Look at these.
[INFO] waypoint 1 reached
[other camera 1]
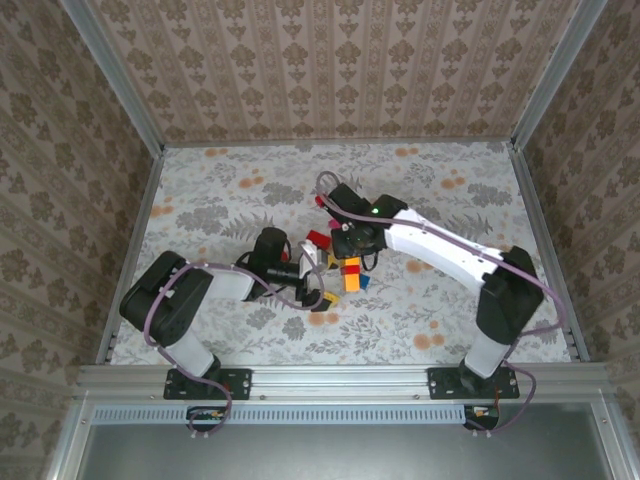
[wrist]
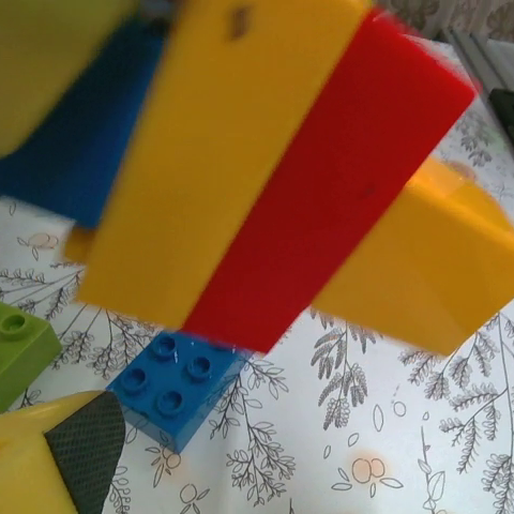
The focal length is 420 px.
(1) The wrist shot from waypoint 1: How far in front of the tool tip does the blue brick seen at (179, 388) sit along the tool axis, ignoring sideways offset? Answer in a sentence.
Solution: The fingertips would come level with the blue brick seen at (179, 388) after a forward move of 0.046 metres.
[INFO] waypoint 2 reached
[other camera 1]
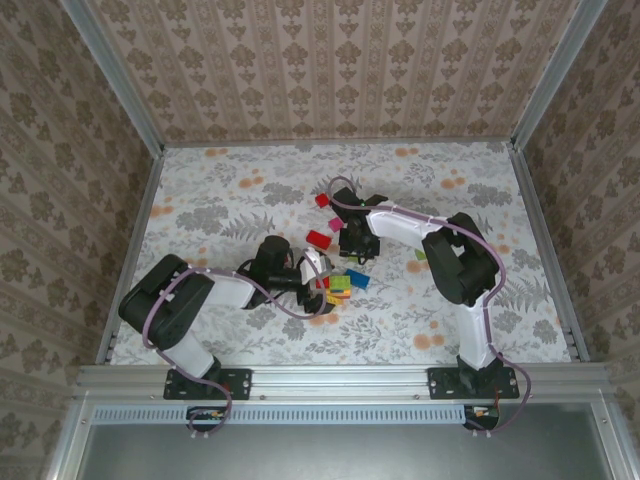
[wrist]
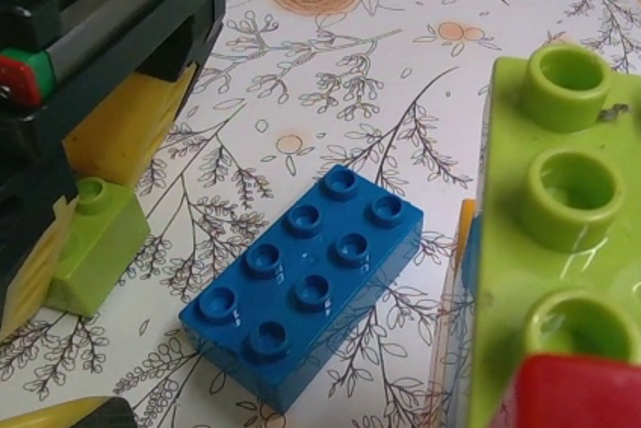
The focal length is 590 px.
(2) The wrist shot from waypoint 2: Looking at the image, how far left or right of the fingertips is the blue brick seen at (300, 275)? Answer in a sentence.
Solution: Compared with the fingertips, the blue brick seen at (300, 275) sits off to the side by 0.030 metres left.
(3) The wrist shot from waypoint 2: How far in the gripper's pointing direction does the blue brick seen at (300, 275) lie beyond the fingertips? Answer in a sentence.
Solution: The gripper's remaining advance to be level with the blue brick seen at (300, 275) is 0.059 metres.
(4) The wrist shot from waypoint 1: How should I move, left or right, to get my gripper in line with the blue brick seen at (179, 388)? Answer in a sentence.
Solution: To reach the blue brick seen at (179, 388), the hand has to go left.
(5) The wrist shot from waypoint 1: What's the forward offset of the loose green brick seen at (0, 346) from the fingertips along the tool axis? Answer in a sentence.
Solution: The fingertips would come level with the loose green brick seen at (0, 346) after a forward move of 0.051 metres.
